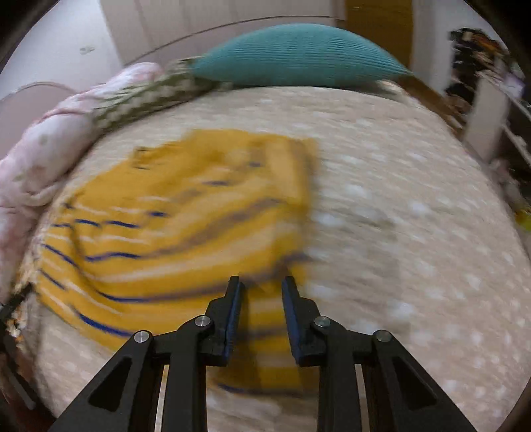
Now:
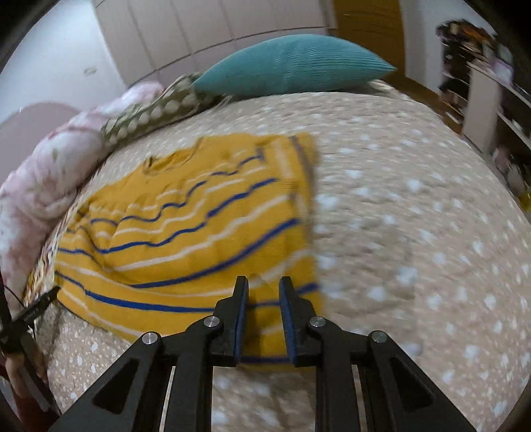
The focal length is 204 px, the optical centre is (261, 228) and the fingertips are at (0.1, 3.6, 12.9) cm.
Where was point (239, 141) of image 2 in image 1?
[236, 139]
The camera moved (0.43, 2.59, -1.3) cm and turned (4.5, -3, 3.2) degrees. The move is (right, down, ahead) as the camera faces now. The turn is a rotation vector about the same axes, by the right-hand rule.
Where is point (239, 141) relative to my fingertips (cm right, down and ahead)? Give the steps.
Match in image 1: (236, 139)
Lens distortion: small
With the camera's turn undone = (236, 139) rotated by (-4.5, 3, -3.2) degrees = (243, 159)
Disparity in y = 159 - 141 = 18 px
Pixels from centre = 159 - 228 = -69 px
Depth = (focal length * move down - pixels from centre * move ahead) / disparity = (204 * 2.59 - (-69) * (-1.3)) / 18 = (528.36 - 89.7) / 18 = 438.66 / 18 = 24.4 cm
Right of the camera ~ -2.9 cm
Down from the camera ~ -11.1 cm
From the fingertips = (right, down, depth) - fingertips = (-2.9, -11.1, 24.4) - (0.1, 3.6, 12.9) = (-3.0, -14.7, 11.5) cm
Between the fingers? no
